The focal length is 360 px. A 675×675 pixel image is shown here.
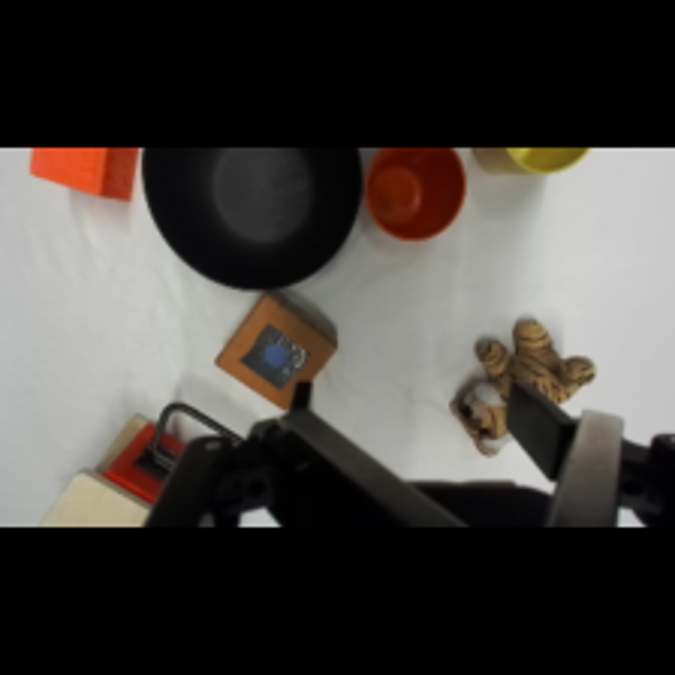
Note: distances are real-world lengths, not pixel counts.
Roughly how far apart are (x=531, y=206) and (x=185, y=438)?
0.453m

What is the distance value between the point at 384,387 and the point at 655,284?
31.9cm

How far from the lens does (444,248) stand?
38.1 centimetres

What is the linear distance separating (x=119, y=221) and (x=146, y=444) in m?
0.225

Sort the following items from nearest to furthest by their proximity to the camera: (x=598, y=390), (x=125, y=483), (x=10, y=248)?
(x=125, y=483)
(x=10, y=248)
(x=598, y=390)

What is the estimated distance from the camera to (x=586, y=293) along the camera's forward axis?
40.0cm

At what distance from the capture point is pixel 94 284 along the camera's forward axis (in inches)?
14.63

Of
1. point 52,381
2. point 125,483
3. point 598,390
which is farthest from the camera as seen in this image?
point 598,390

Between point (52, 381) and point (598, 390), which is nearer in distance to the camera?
point (52, 381)

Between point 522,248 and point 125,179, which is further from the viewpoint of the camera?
point 522,248

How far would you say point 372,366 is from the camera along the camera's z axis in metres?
0.409

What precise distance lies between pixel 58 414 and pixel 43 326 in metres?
0.100

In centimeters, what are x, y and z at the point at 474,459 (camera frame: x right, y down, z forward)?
(16.6, 14.4, 44.7)

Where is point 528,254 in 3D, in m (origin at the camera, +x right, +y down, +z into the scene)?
(0.201, -0.093, 0.386)

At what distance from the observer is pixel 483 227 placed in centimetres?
37.7

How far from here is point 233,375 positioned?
364 millimetres

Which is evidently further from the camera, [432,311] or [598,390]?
[598,390]

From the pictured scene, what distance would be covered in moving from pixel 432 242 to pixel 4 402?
0.493 meters

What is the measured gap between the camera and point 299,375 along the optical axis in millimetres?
368

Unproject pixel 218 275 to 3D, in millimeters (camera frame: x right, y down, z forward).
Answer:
(-107, -59, 323)

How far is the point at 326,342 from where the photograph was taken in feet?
1.180

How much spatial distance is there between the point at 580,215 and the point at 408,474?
0.346 meters

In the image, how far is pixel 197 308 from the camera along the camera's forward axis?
383 mm
